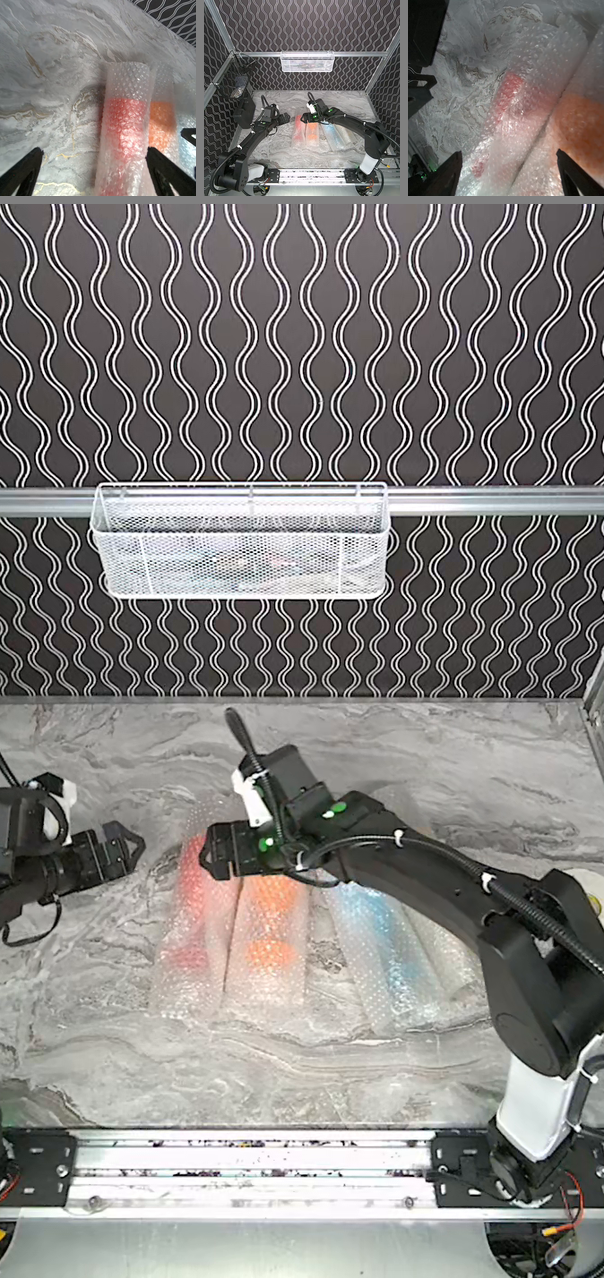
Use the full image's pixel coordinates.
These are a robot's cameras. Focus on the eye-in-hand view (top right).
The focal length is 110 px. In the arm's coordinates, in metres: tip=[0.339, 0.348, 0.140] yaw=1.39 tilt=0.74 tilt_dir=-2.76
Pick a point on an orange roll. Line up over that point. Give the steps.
Orange roll: pixel (596, 119)
Where the gripper would land: (533, 141)
Offset right in the picture ≈ 0.070 m
Offset up in the picture ≈ 0.033 m
Picture right, in the arm's axes = (cos(yaw), sin(yaw)) = (cos(1.39), sin(1.39)) = (0.180, 0.984)
Picture up, in the arm's axes = (-sin(yaw), cos(yaw)) = (-0.984, 0.180)
Move = offset right × picture right + offset up × picture up = 0.070 × (0.180, 0.984) + 0.033 × (-0.984, 0.180) = (-0.020, 0.075) m
New position = tip + move = (0.339, 0.348) + (-0.020, 0.075) = (0.319, 0.423) m
Distance to move = √((-0.020)² + 0.075²) = 0.078 m
Already lined up (within 0.02 m)? 0.078 ≥ 0.02, so no
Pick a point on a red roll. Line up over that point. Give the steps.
Red roll: pixel (511, 105)
Where the gripper would land: (533, 141)
Offset right in the picture ≈ -0.022 m
Offset up in the picture ≈ 0.048 m
Picture right, in the arm's axes = (cos(yaw), sin(yaw)) = (cos(1.39), sin(1.39)) = (0.180, 0.984)
Picture up, in the arm's axes = (-sin(yaw), cos(yaw)) = (-0.984, 0.180)
Move = offset right × picture right + offset up × picture up = -0.022 × (0.180, 0.984) + 0.048 × (-0.984, 0.180) = (-0.051, -0.013) m
New position = tip + move = (0.339, 0.348) + (-0.051, -0.013) = (0.288, 0.335) m
Distance to move = √((-0.051)² + (-0.013)²) = 0.053 m
Already lined up (within 0.02 m)? 0.053 ≥ 0.02, so no
